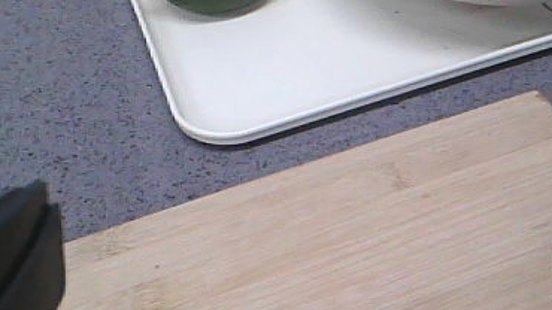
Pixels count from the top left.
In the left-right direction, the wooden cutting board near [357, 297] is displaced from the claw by 2 centimetres to the right.
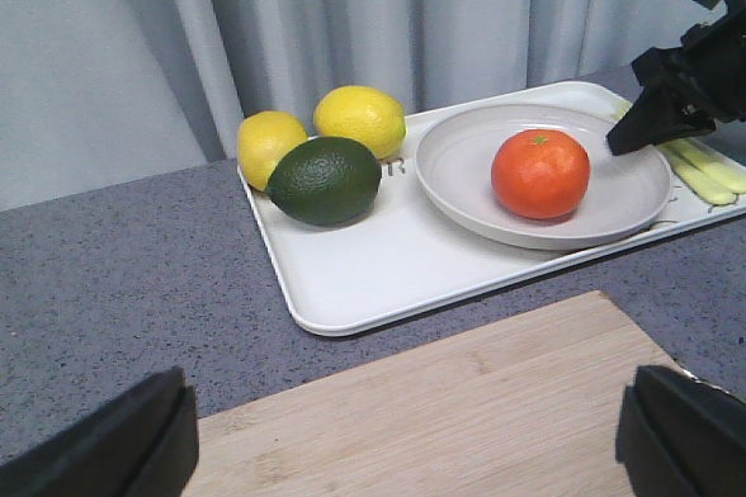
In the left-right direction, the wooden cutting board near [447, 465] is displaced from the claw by 2 centimetres to the right.
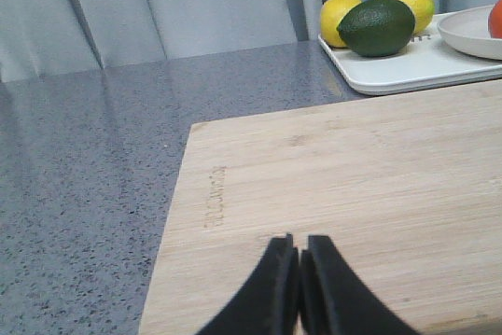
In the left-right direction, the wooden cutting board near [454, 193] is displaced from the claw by 8 centimetres to the right.
